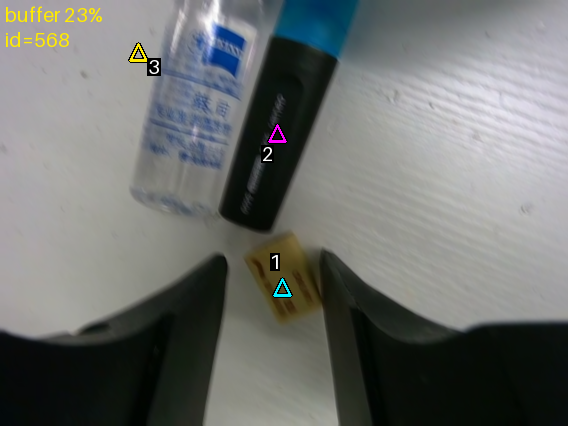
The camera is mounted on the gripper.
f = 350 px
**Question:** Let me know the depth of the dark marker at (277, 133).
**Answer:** 5.2 in

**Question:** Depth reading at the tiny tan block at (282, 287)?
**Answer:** 5.6 in

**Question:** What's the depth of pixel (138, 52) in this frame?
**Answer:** 5.9 in

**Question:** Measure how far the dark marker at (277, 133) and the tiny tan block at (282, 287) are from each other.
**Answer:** 2.4 in

